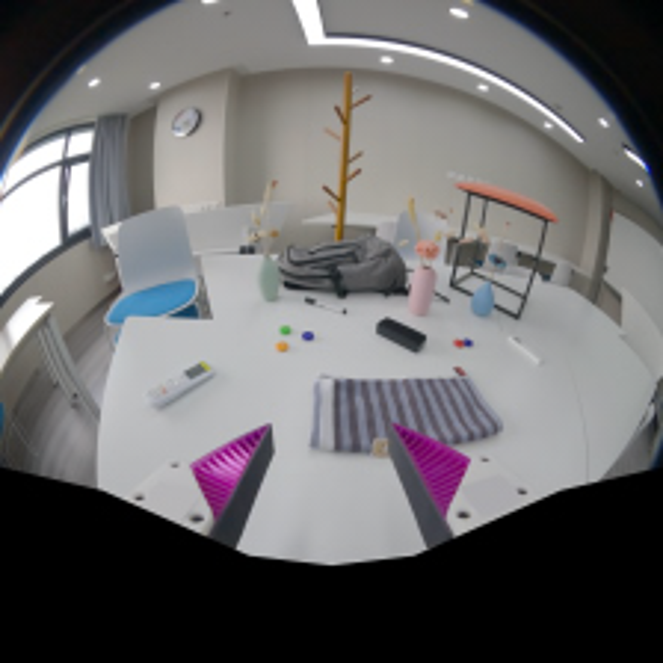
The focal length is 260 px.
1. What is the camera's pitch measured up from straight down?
57 deg
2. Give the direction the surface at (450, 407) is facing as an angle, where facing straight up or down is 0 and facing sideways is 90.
3 deg
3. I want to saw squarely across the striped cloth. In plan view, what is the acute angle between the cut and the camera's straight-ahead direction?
1 deg
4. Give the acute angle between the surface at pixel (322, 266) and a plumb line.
54 deg
